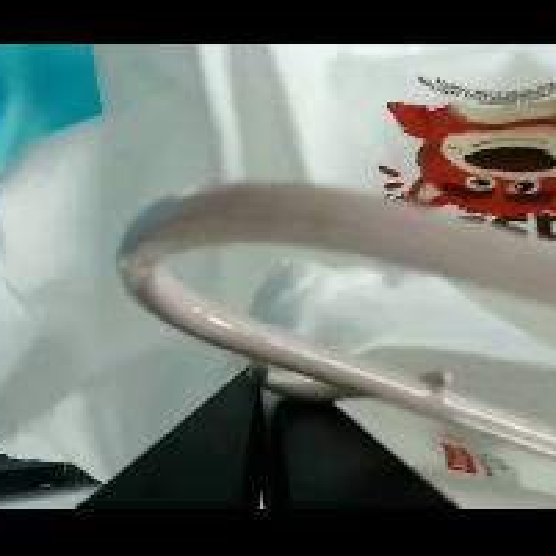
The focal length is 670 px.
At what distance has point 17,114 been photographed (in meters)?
0.232

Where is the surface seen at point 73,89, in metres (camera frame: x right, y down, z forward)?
(-0.075, -0.069, 0.242)

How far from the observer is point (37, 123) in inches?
9.35

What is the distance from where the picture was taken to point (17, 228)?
0.226 meters

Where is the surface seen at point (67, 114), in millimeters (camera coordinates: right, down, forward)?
(-78, -61, 245)

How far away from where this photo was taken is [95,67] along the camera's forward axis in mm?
243

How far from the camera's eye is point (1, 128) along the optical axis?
0.229 m

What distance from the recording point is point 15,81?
0.230 m

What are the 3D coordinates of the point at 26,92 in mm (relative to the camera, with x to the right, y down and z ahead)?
(-89, -66, 233)

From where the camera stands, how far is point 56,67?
0.237m

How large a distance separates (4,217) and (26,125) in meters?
0.036

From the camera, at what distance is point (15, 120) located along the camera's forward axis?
0.232 meters

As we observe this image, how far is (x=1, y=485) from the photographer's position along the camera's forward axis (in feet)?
0.875
